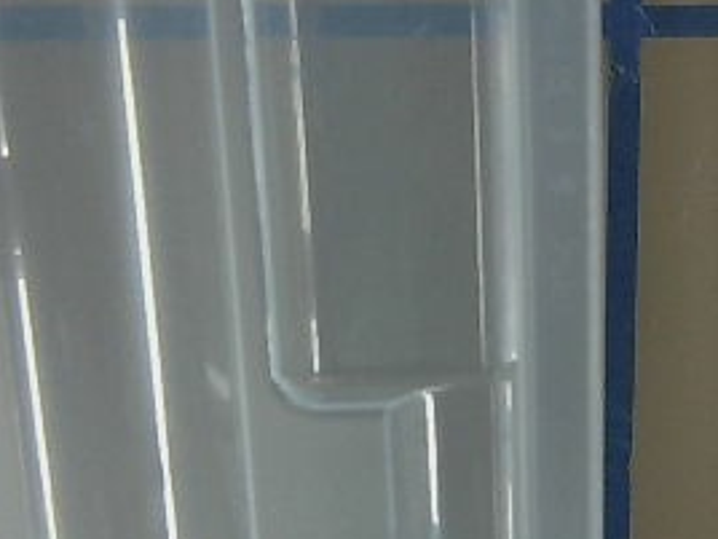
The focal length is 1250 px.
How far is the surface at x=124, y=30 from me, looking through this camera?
0.388 meters.
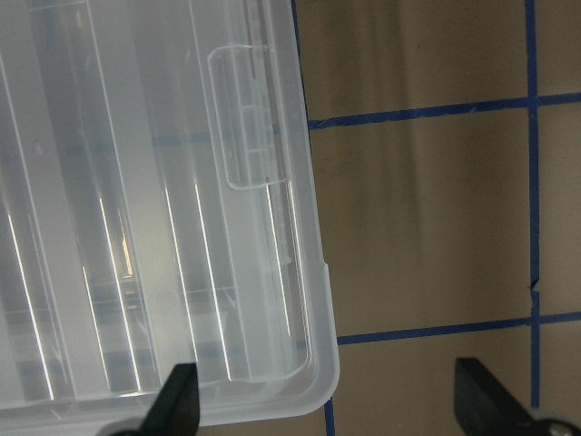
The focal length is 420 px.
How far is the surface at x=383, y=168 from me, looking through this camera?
0.448 meters.
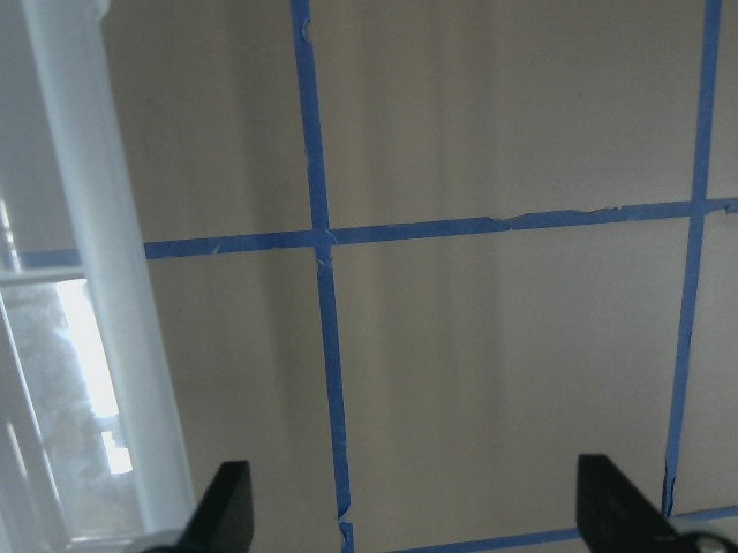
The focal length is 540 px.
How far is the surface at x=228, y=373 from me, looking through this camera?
0.342 meters.
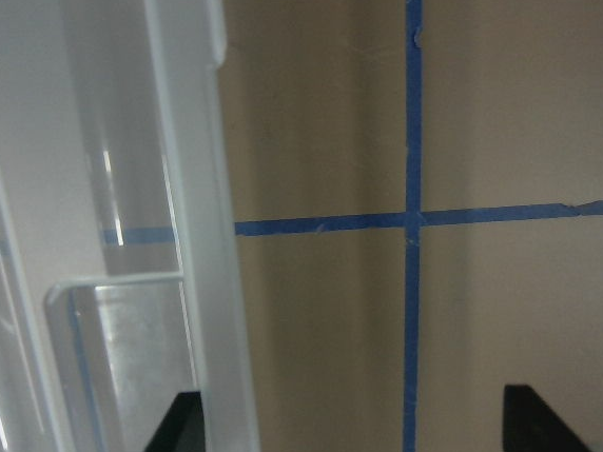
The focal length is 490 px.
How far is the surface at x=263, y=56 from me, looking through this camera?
0.297 meters.
